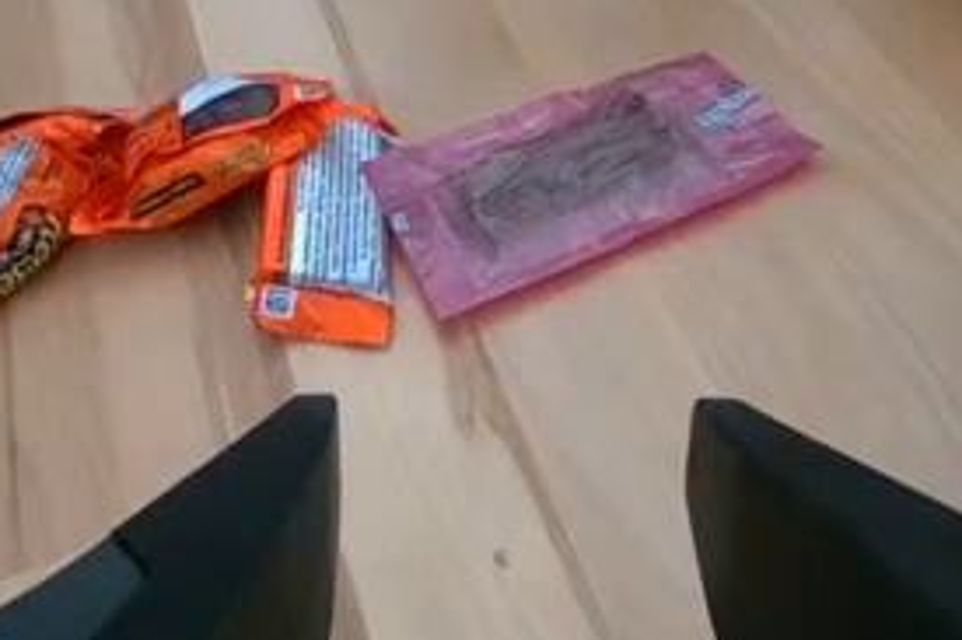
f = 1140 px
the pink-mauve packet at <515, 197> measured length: 10.9 centimetres
